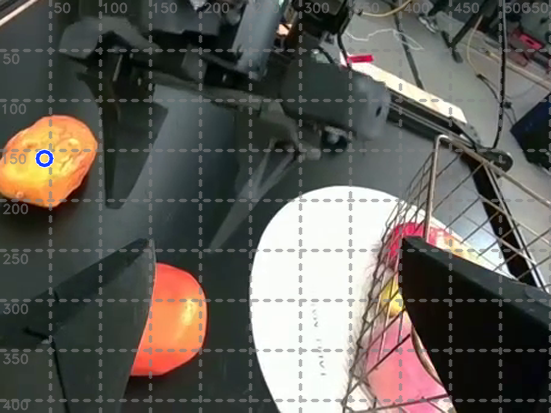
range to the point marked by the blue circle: 0.291 meters.
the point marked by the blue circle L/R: Left.
